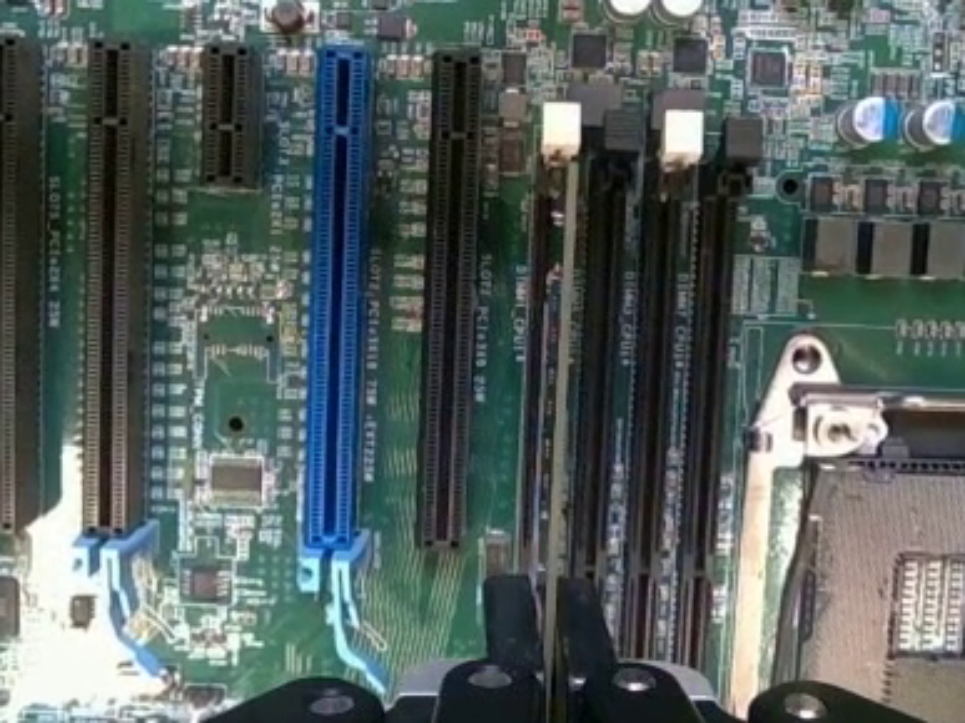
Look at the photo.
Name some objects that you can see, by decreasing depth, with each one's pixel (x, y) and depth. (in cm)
1. black expansion slot: [455, 128], 17.7 cm
2. silver cylindrical capacitor: [931, 125], 17.4 cm
3. silver cylindrical capacitor: [864, 123], 17.4 cm
4. black expansion slot: [120, 73], 17.0 cm

